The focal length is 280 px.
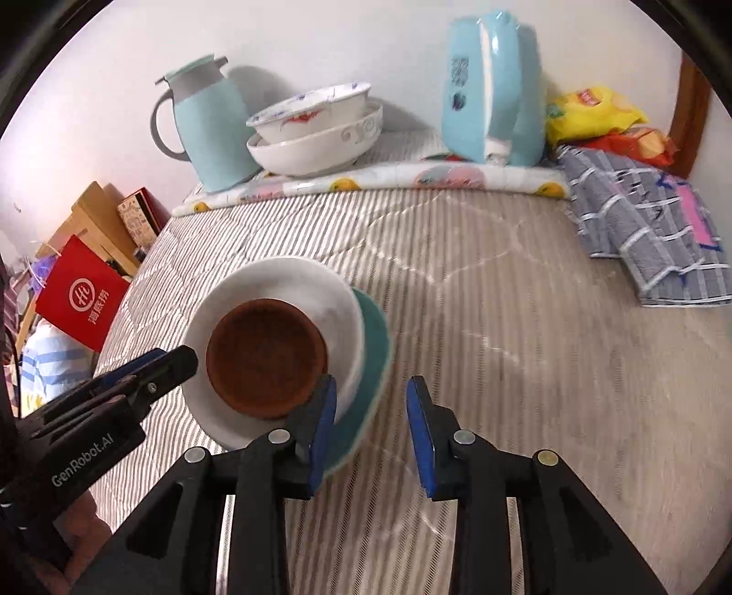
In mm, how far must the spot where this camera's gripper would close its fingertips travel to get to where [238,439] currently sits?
81

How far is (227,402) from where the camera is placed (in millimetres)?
140

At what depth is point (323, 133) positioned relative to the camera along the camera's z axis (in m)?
0.261

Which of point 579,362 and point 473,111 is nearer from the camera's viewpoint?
point 579,362

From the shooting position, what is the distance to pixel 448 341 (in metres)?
0.206

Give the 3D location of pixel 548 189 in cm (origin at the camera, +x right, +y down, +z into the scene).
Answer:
(20.1, -13.9, 25.2)

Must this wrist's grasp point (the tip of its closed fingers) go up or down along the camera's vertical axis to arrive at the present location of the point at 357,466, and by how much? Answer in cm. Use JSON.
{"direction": "down", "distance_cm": 6.8}

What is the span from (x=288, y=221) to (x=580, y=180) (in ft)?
1.094

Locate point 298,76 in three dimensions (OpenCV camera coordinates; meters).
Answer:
(-0.121, -0.389, 0.331)

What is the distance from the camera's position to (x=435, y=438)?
79 millimetres

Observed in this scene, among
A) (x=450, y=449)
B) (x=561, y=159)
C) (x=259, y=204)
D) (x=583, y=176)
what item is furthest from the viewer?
(x=259, y=204)

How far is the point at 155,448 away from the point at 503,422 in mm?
314

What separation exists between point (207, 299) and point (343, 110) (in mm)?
260

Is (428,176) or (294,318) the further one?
(428,176)

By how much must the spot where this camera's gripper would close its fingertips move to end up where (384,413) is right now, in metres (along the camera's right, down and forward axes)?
(0.008, 0.034, 0.058)

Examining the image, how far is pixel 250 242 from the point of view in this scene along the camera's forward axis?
0.311 meters

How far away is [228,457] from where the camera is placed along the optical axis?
7.0 centimetres

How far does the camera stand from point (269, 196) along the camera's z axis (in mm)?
336

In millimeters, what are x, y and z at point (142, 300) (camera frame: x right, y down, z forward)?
(-333, -18, 310)

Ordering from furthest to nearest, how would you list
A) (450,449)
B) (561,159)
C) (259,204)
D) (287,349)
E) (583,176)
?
(259,204) > (561,159) > (583,176) > (287,349) > (450,449)

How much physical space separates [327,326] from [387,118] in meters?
0.405

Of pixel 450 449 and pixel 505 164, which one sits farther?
pixel 505 164

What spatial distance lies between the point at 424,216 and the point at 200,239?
0.309 meters

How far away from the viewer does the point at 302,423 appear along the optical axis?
3.32 inches

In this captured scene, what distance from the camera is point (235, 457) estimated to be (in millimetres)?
71

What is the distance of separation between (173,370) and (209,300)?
0.208 ft

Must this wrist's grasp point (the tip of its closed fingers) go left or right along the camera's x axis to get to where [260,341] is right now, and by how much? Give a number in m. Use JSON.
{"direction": "left", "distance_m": 0.070}
